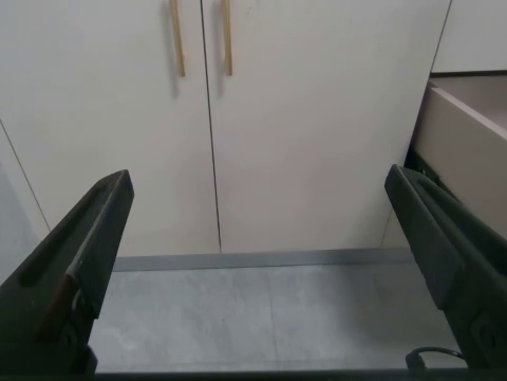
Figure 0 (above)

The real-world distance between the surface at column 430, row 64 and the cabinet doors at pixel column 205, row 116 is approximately 428 millimeters.
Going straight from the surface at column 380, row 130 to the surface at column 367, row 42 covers 183 millimeters.
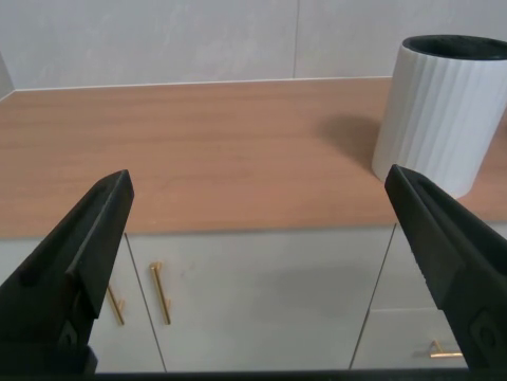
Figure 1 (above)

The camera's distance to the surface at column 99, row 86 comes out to 953 millimeters.
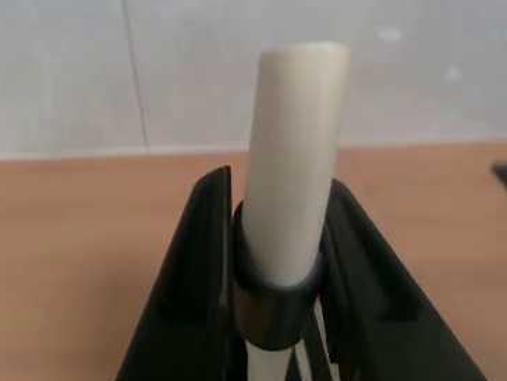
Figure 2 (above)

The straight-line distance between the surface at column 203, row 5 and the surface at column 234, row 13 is 42 millimeters.
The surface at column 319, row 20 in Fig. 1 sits 894 millimeters from the camera.
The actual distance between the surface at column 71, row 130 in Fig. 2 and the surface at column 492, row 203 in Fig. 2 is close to 619 millimeters.
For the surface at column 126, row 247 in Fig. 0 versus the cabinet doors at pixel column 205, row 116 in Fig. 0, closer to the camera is the cabinet doors at pixel column 205, row 116 in Fig. 0.
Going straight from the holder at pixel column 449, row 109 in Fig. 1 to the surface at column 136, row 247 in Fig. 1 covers 461 millimeters.
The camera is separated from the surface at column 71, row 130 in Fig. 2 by 688 millimeters.
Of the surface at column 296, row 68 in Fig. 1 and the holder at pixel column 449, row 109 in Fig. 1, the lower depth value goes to the holder at pixel column 449, row 109 in Fig. 1.
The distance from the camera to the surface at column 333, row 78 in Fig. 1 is 987 millimeters.
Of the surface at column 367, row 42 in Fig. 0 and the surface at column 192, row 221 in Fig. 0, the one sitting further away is the surface at column 192, row 221 in Fig. 0.
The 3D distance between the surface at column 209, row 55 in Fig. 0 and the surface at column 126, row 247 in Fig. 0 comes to 532 millimeters.
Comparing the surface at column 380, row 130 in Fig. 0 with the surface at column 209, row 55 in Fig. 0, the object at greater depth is the surface at column 380, row 130 in Fig. 0.
